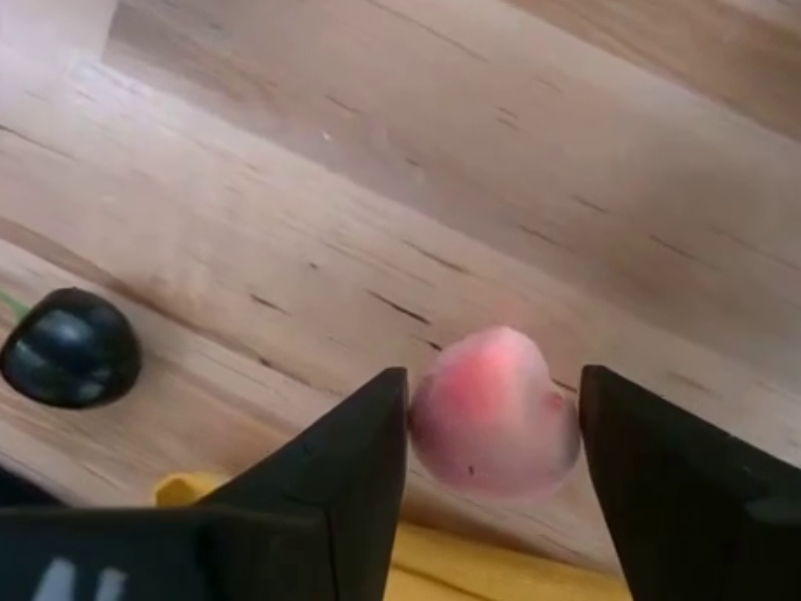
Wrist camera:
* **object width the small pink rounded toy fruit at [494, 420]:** 2.7 centimetres
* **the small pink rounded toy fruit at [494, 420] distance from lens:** 9.6 centimetres
